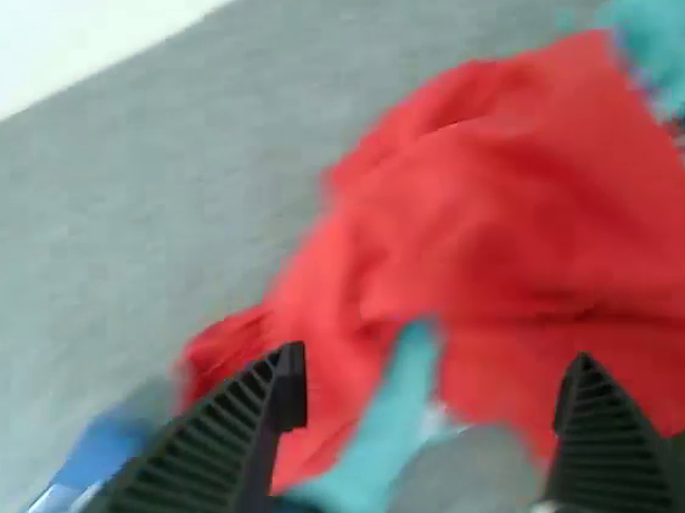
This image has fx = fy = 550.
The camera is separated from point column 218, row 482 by 8.6 centimeters.
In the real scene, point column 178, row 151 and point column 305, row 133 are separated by 9.4 centimeters, point to point.
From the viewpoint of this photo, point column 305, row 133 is 35.2 centimeters away.
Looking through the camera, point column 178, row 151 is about 37.8 centimeters away.
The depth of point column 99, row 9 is 40.7 centimeters.
